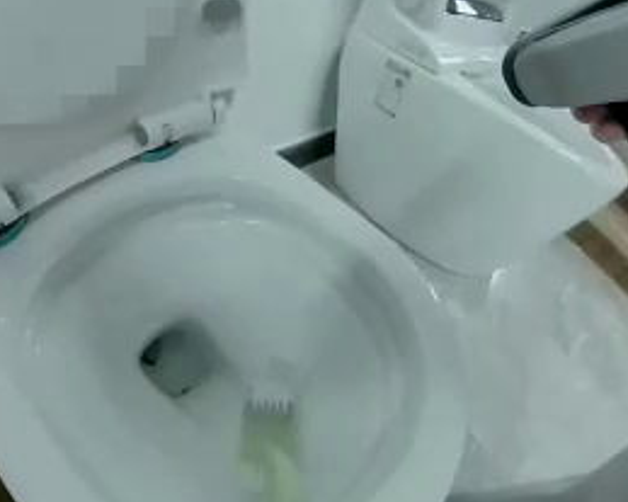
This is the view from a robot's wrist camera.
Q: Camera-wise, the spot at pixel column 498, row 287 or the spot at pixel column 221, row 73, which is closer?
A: the spot at pixel column 221, row 73
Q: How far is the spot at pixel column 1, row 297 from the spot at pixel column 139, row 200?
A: 15 centimetres
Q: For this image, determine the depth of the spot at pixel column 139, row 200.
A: 34 centimetres
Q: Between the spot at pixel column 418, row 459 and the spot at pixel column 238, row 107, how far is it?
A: 76 centimetres
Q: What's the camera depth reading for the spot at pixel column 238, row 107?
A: 79 centimetres
